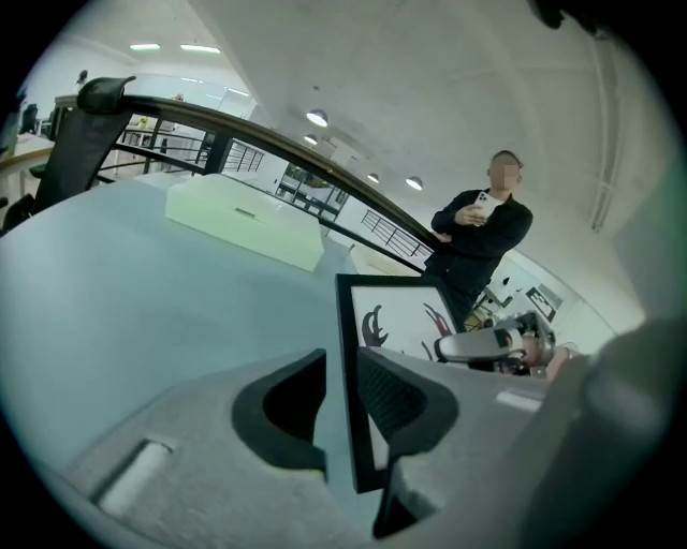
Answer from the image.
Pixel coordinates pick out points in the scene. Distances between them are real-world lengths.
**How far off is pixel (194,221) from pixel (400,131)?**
Straight line: 508.3cm.

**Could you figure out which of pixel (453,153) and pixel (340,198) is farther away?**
Looks like pixel (340,198).

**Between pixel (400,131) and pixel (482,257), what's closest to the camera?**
It's pixel (482,257).

